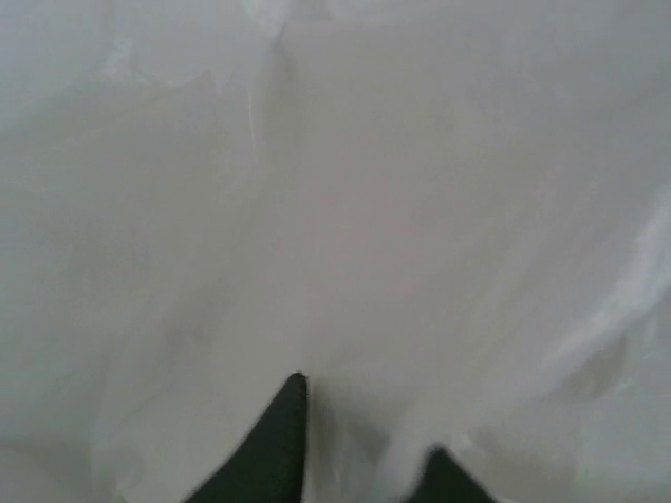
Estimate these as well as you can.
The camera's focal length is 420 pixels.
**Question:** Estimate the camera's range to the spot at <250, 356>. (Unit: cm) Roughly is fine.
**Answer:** 19 centimeters

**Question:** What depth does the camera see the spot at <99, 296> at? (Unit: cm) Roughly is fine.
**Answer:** 22 centimeters

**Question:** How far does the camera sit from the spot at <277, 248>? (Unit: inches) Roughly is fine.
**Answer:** 9 inches

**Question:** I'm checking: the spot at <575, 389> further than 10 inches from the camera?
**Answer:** No

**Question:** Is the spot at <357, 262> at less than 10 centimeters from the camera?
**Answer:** No

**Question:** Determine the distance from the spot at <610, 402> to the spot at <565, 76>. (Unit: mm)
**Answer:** 166 millimeters

